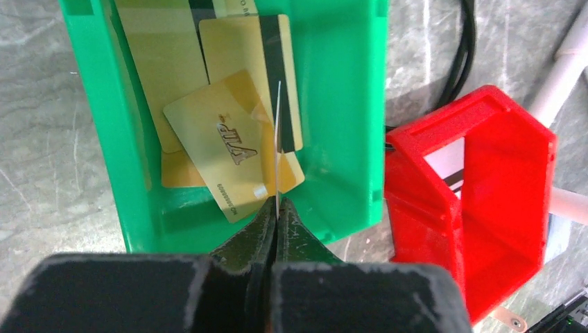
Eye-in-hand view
How far in front of the tool tip does the card near (219,119) sit along the tool axis, ignoring sideways offset? Measure in centimetres. Format: JSON -> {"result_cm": 5.1}
Relative to where the hand is now, is the card near (219,119) left or right? Format: JSON -> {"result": "left"}
Fingertips to the bin near (172,218): how far? Measure in centimetres. Format: JSON -> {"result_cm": 7.9}
